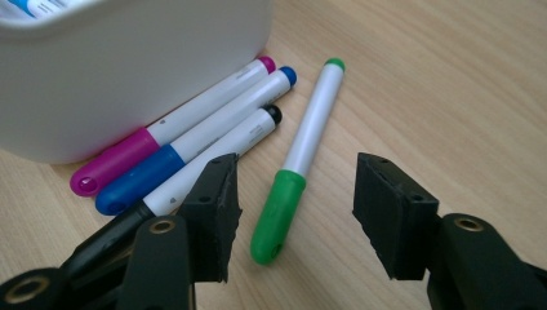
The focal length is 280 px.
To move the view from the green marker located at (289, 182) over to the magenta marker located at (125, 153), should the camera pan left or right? left
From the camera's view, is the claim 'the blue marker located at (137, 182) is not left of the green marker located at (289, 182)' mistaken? yes
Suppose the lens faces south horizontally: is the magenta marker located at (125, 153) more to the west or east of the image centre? east
